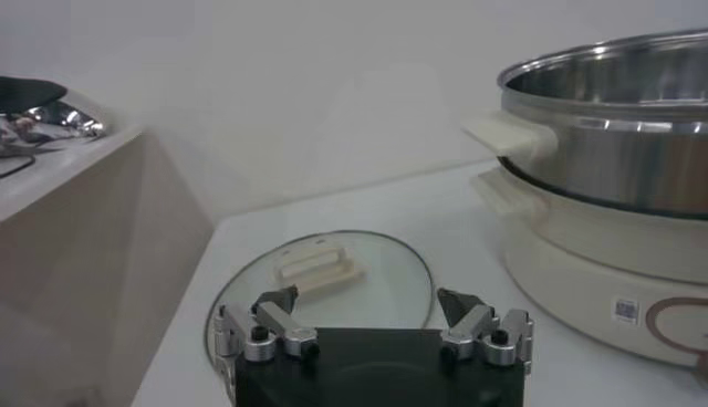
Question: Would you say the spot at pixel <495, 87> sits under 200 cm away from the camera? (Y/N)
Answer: Y

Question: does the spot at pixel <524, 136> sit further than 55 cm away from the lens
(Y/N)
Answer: N

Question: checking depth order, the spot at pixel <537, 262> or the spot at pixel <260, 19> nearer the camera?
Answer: The spot at pixel <537, 262>

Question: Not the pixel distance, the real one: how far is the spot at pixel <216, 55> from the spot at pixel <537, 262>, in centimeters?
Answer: 54.2 cm

